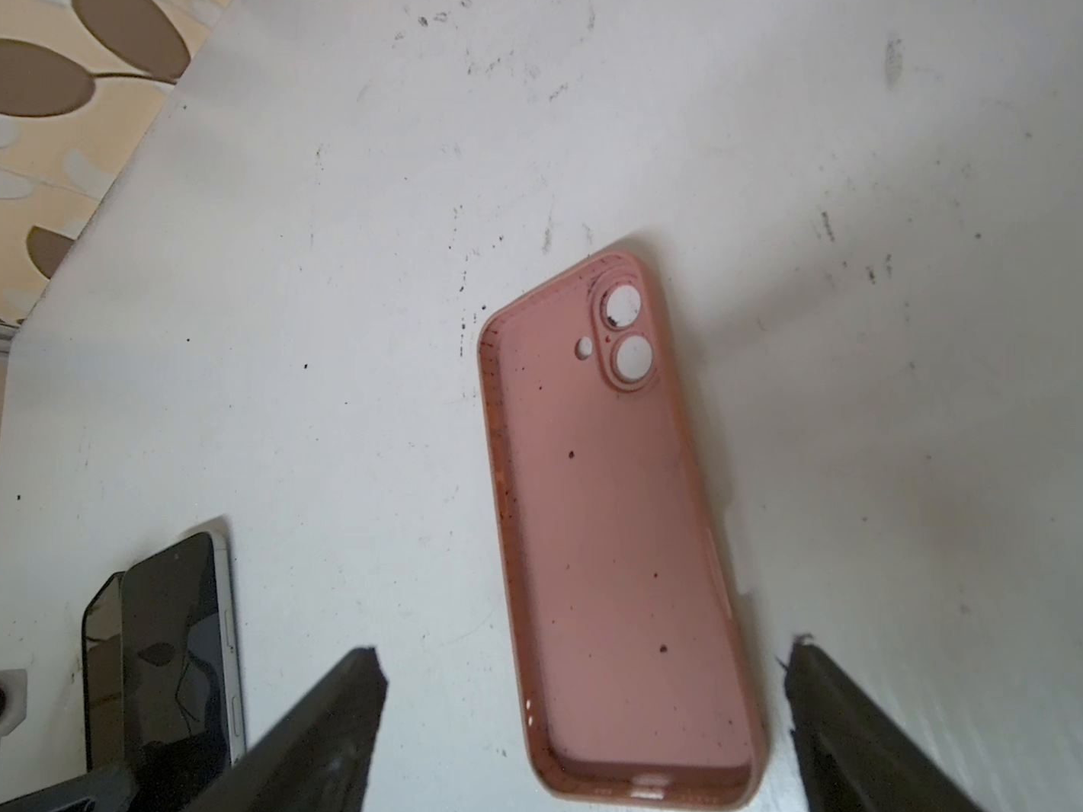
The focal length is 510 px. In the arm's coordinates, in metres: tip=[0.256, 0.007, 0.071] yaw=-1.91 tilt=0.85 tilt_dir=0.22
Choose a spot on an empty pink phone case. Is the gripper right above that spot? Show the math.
Empty pink phone case: at (608, 511)
Where the gripper would land: (692, 618)
Error right in the picture ≈ -0.026 m
Error up in the picture ≈ 0.028 m
Picture right, in the arm's axes = (cos(yaw), sin(yaw)) = (cos(-1.91), sin(-1.91)) = (-0.333, -0.943)
Picture up, in the arm's axes = (-sin(yaw), cos(yaw)) = (0.943, -0.333)
Move = error right × picture right + error up × picture up = -0.026 × (-0.333, -0.943) + 0.028 × (0.943, -0.333) = (0.035, 0.015) m
New position = tip + move = (0.256, 0.007) + (0.035, 0.015) = (0.291, 0.022) m
Length of the move = √(0.035² + 0.015²) = 0.038 m
Lined up (within 0.02 m)? 0.038 ≥ 0.02, so no
